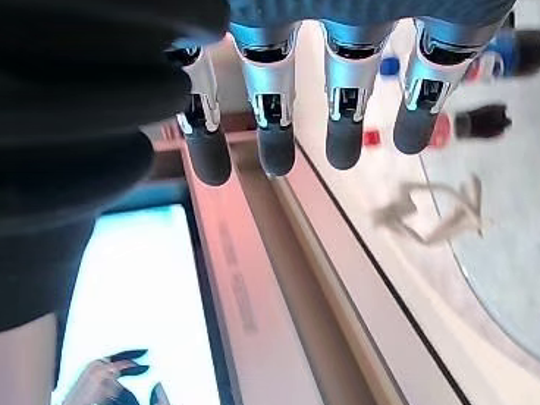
| camera range to point [448, 66] | 122 mm. |
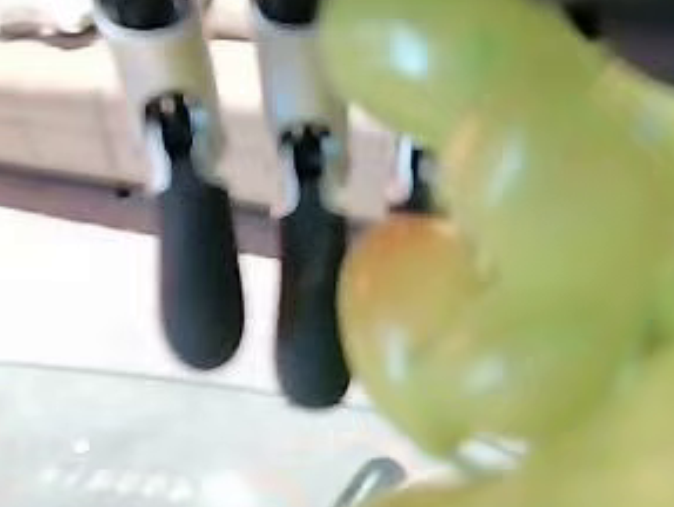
| camera range to point [212, 120] | 127 mm. |
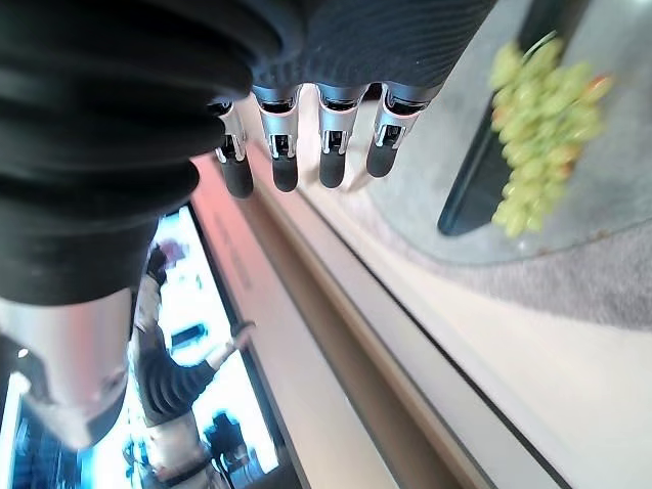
| camera range to point [461, 217] | 626 mm. |
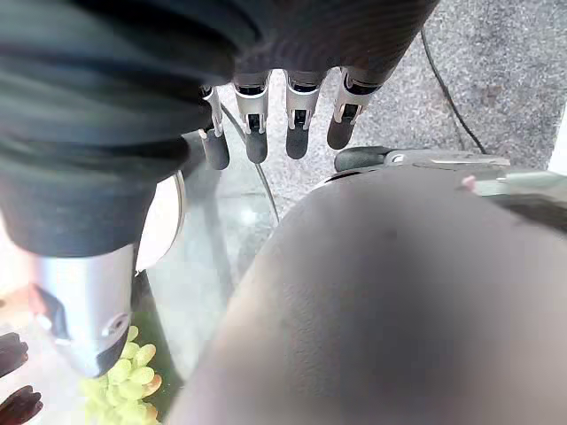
| camera range to point [421, 239] | 111 mm. |
